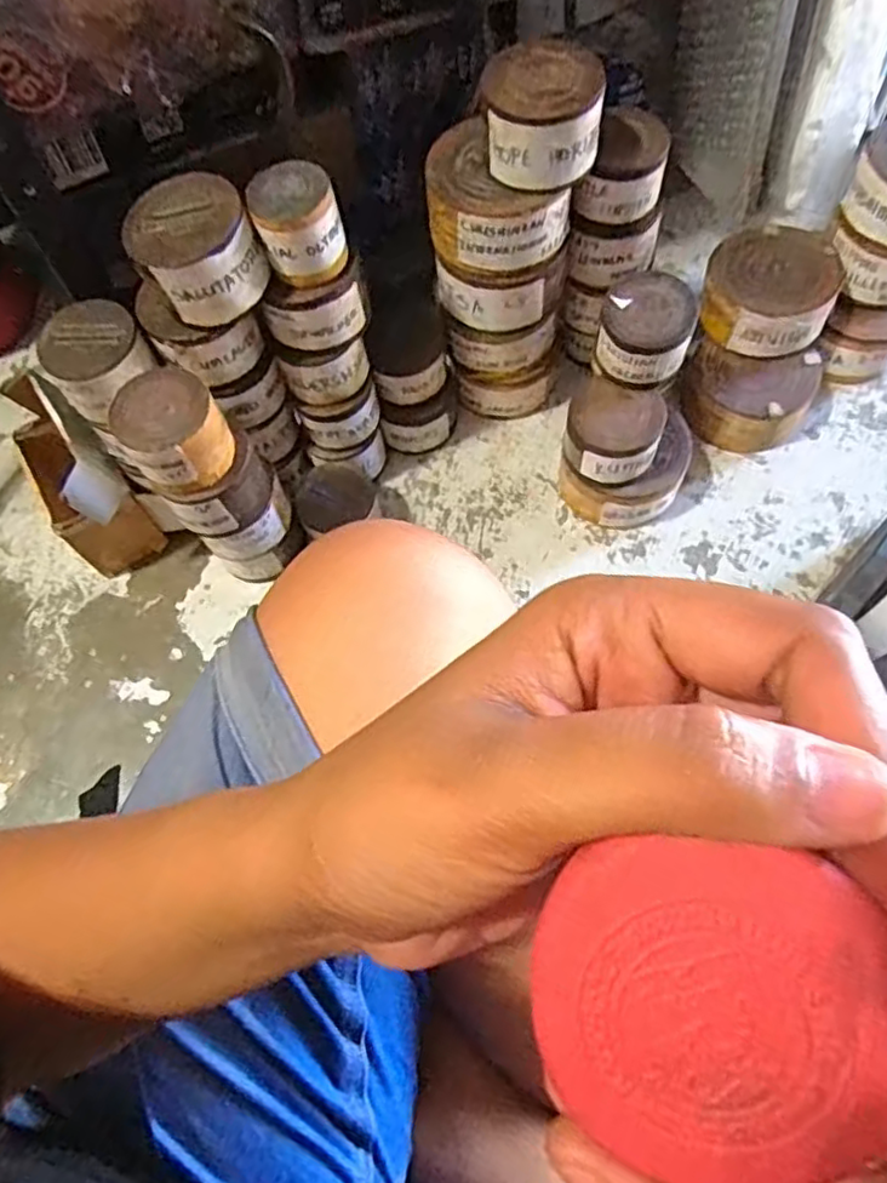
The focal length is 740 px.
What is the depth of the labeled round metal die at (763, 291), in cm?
61.2
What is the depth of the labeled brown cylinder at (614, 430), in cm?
55.9
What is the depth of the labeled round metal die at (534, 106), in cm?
47.3
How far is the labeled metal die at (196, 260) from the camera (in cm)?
46.4
